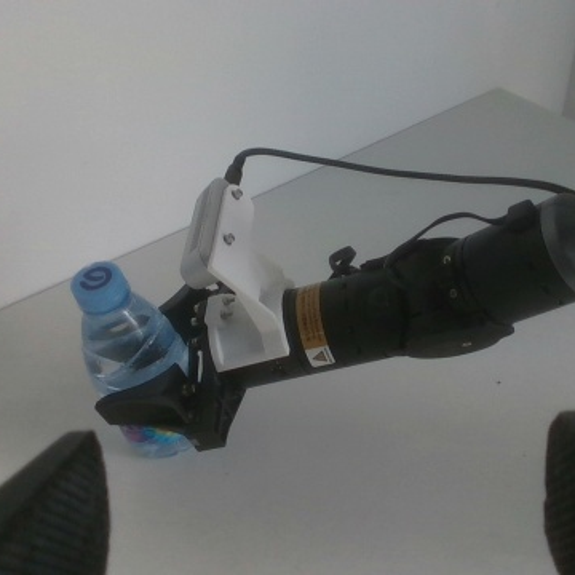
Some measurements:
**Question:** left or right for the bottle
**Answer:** left

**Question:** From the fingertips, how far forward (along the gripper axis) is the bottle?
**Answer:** around 12.4 inches

